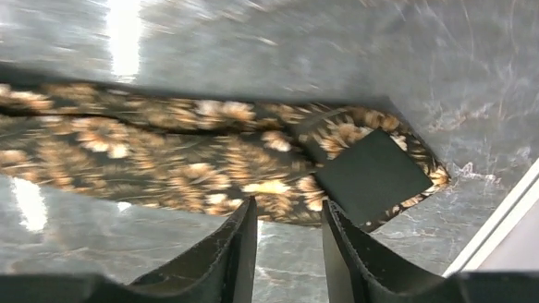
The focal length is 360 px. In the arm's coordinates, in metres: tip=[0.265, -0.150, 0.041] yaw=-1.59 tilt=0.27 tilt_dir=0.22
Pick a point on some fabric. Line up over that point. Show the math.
Fabric: pixel (105, 141)
Where the gripper would land: (293, 170)
Error right in the image ≈ -0.090 m
Error up in the image ≈ 0.010 m
Image right, in the arm's axes = (cos(yaw), sin(yaw)) = (cos(-1.59), sin(-1.59)) = (-0.019, -1.000)
Image up, in the arm's axes = (-sin(yaw), cos(yaw)) = (1.000, -0.019)
Move = error right × image right + error up × image up = -0.090 × (-0.019, -1.000) + 0.010 × (1.000, -0.019) = (0.012, 0.090) m
Target = tip + move = (0.265, -0.150) + (0.012, 0.090) = (0.277, -0.060) m
Distance to move = √(0.012² + 0.090²) = 0.091 m
Lined up already (within 0.02 m)? 0.091 ≥ 0.02, so no
